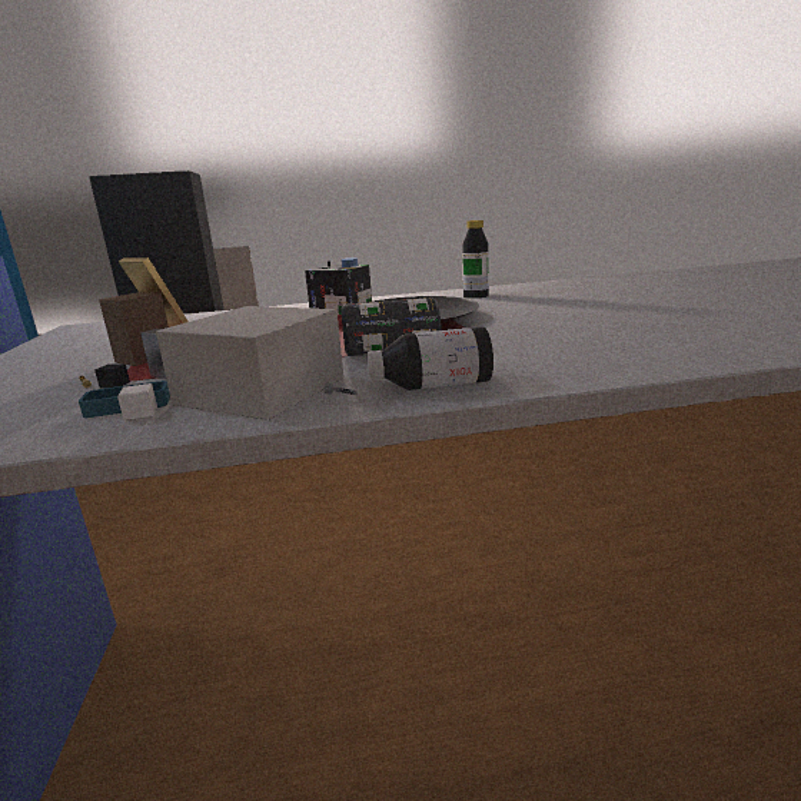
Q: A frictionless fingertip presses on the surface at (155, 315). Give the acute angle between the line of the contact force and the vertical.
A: 90°
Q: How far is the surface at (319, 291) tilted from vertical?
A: 0°
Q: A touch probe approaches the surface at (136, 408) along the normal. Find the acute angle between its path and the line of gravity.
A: 90°
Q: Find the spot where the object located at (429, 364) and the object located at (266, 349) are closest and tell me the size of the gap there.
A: 4.7 cm
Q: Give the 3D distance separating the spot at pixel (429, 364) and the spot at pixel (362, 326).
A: 16.1 cm
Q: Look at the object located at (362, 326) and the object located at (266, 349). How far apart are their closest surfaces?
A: 5.7 cm
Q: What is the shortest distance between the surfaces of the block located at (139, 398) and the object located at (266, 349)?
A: 1.4 cm
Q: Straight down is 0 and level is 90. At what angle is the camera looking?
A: 70°
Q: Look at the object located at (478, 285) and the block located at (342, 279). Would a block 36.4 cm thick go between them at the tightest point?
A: no
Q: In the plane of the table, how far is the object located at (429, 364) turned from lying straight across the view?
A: 9°
